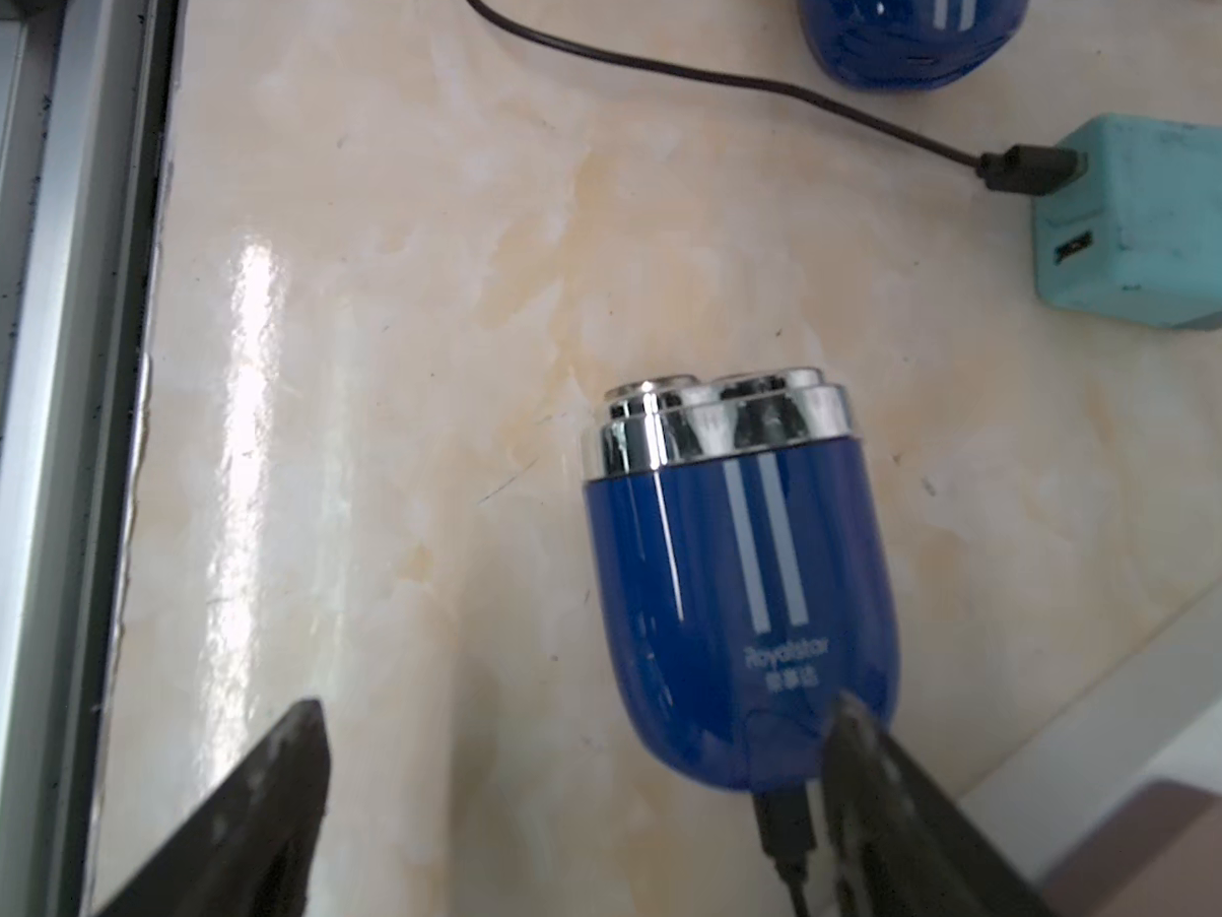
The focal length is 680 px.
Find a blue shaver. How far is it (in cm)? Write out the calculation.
Pixel: (734, 530)
Edge pixels: (602, 603), (883, 556)
Apparent span = sqrt((883 - 602)^2 + (603 - 556)^2) = 285 px
Real span: about 5.3 cm
Depth = focal length * real span / apparent span = 680 * 5.3 / 285 = 12.6 cm
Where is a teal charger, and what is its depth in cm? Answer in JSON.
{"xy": [1167, 239], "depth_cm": 15.1}
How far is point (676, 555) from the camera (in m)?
0.12
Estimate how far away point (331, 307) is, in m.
0.16
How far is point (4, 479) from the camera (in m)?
0.14
